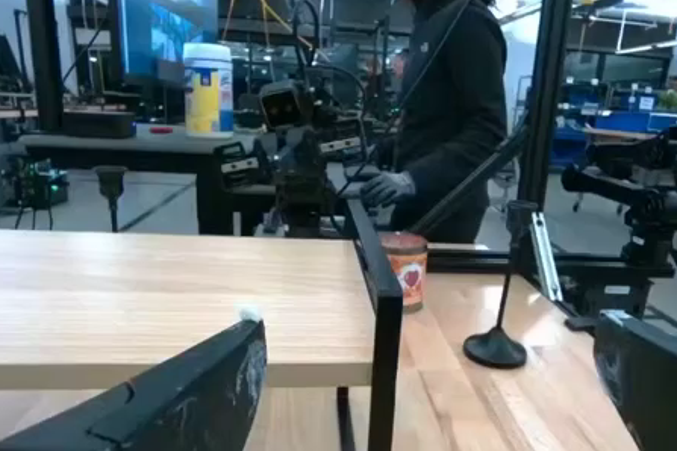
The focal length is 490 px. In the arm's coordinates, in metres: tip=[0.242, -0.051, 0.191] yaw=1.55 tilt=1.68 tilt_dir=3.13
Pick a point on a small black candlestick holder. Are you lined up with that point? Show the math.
Small black candlestick holder: pixel (491, 348)
Where the gripper would land, going straight down: below the picture
Offset right in the picture ~ 0.117 m
Offset up in the picture ~ 0.385 m
Picture right, in the arm's axes = (cos(yaw), sin(yaw)) = (cos(1.55), sin(1.55)) = (0.021, 1.000)
Picture up, in the arm's axes = (-sin(yaw), cos(yaw)) = (-1.000, 0.021)
Move = offset right * picture right + offset up * picture up = 0.117 * (0.021, 1.000) + 0.385 * (-1.000, 0.021) = (-0.383, 0.125) m
Goal = tip + move = (0.242, -0.051) + (-0.383, 0.125) = (-0.141, 0.074) m
Distance to move = sqrt((-0.383)**2 + 0.125**2) = 0.403 m
Lined up (within 0.02 m)? 0.403 >= 0.02, so no
